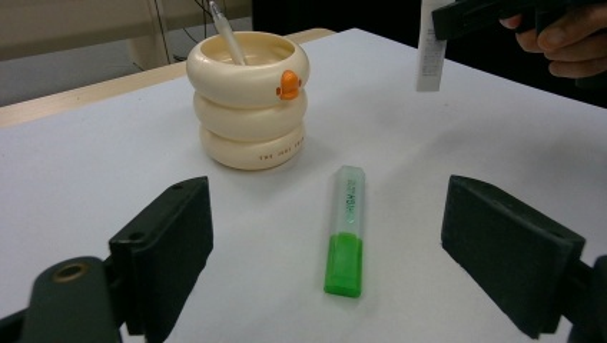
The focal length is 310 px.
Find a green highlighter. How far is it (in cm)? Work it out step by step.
Position in the image: (347, 227)
Endpoints: (332, 231), (363, 232)
Size in pixels = √((363 - 332)² + (232 - 231)²) = 31 px
Physical size ≈ 2.4 cm
Distance = focal length · physical size / size in pixels = 310 · 2.4 / 31 = 24.0 cm
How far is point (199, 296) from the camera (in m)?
0.199
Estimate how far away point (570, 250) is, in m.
0.061
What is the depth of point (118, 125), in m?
0.338
